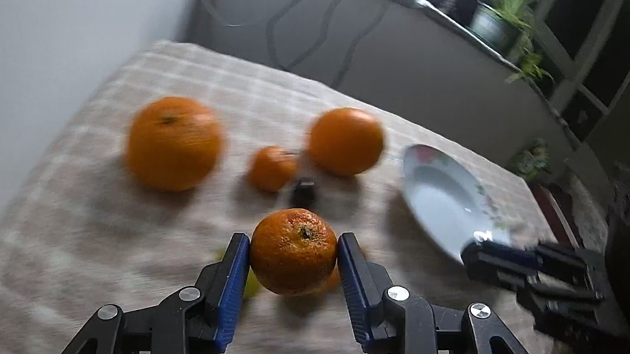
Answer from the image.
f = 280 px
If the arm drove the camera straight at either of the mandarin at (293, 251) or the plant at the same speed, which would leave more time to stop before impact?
the plant
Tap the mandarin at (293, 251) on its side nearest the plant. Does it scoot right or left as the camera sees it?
left
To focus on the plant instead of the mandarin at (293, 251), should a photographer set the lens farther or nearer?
farther
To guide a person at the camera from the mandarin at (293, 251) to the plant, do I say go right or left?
right
